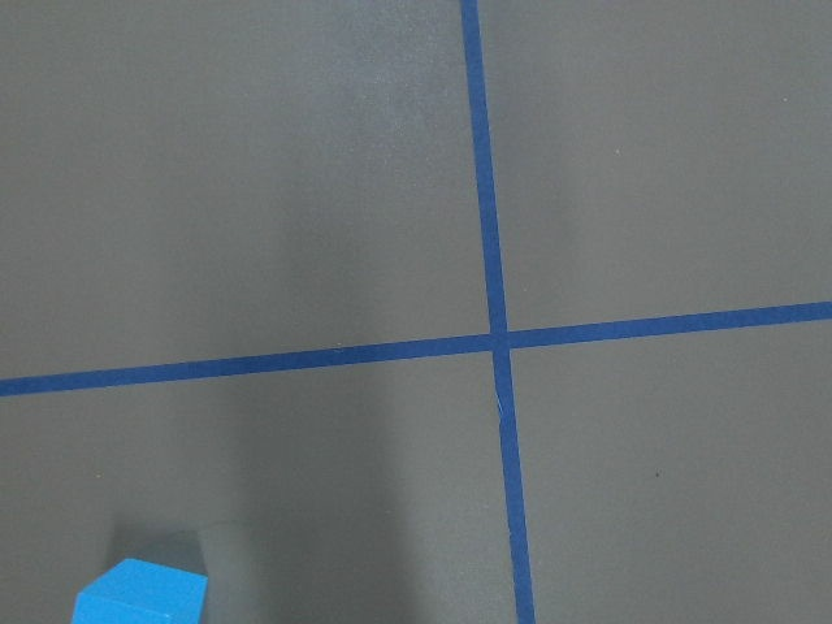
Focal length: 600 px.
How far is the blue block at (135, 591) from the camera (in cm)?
30.5
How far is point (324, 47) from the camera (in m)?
0.358
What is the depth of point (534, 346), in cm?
34.7
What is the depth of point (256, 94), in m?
0.359
